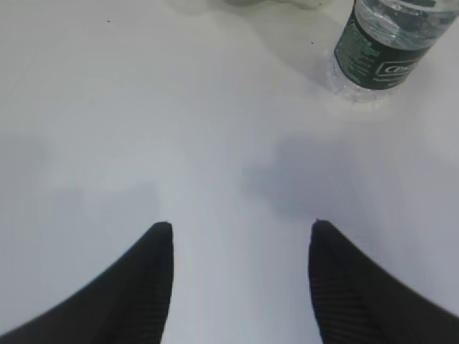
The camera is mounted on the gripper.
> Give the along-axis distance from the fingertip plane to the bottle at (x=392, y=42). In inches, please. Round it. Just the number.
6
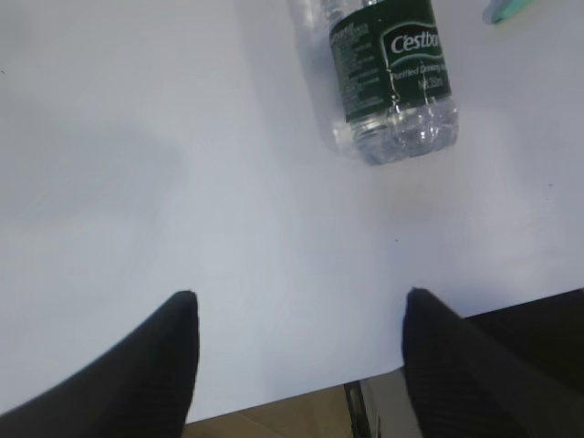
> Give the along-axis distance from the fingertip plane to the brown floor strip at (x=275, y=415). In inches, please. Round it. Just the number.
6
